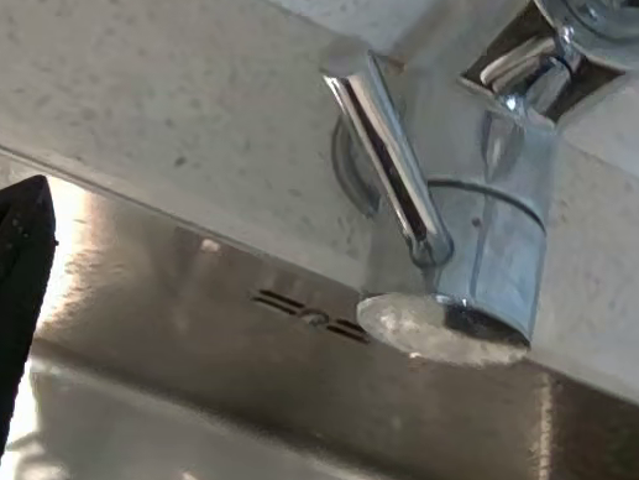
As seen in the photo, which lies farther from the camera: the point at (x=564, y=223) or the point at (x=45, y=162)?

point at (x=564, y=223)

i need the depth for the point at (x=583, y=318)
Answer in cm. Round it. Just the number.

33

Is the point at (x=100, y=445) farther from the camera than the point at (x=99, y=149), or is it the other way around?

point at (x=100, y=445)

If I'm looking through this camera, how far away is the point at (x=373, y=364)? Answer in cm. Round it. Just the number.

35

